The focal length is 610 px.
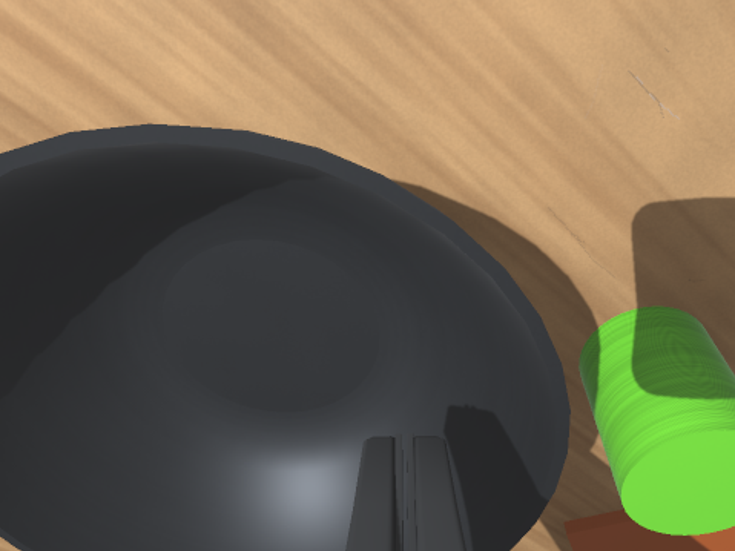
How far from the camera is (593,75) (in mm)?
138

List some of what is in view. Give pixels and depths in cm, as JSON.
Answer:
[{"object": "cylinder", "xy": [677, 425], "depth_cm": 13.4}, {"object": "bowl", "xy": [215, 364], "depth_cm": 18.7}]

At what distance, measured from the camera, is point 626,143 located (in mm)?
146

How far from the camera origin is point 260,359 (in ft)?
0.605

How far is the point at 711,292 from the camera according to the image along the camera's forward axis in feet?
0.544

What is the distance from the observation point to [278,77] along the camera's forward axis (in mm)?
144

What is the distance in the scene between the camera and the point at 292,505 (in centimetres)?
19.6

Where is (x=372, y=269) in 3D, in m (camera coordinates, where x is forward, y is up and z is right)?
(0.164, 0.001, 0.001)

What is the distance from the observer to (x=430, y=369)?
0.175m

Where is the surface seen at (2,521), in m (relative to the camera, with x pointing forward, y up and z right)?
(0.163, -0.065, -0.096)

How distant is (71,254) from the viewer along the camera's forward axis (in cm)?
15.5

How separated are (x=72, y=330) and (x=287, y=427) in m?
0.070
